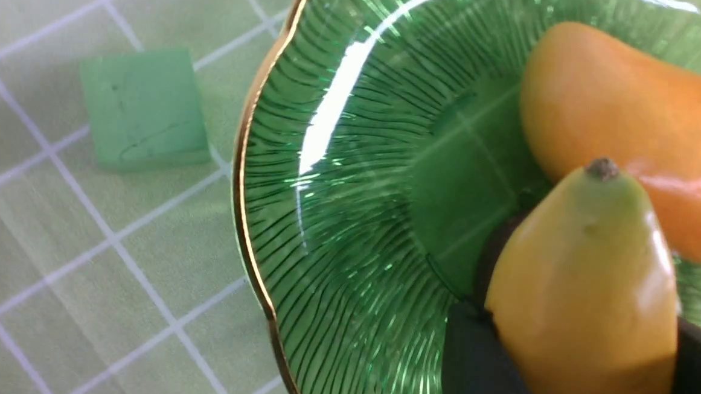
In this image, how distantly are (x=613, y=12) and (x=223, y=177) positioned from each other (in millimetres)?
184

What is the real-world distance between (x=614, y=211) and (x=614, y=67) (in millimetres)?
142

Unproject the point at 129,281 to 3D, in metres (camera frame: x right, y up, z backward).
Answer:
(-0.086, -0.033, -0.212)

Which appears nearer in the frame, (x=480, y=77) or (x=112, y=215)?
(x=112, y=215)

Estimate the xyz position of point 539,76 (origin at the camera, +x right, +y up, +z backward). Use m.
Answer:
(0.079, 0.050, -0.232)

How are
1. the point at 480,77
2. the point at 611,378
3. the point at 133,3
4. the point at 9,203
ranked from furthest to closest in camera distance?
the point at 480,77
the point at 133,3
the point at 9,203
the point at 611,378

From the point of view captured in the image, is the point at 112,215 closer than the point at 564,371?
No

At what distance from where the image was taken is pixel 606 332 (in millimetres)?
98

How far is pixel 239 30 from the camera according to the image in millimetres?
238

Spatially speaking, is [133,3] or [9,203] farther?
[133,3]

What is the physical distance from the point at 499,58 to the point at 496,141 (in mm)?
38

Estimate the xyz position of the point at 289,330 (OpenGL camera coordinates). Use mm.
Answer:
(-20, -43, -175)

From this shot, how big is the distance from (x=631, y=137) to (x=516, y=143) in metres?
0.055

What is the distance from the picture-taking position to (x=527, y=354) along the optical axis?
10.3 cm

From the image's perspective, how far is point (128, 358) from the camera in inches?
8.20

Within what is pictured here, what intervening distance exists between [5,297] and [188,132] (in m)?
0.092

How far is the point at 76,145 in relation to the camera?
0.212 metres

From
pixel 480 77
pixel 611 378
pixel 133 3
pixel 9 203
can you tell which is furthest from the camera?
pixel 480 77

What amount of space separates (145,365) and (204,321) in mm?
27

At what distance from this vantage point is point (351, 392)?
0.186 m

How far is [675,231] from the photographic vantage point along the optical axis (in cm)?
21.1

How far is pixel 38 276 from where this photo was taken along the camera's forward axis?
206 mm

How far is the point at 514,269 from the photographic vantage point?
0.108 metres
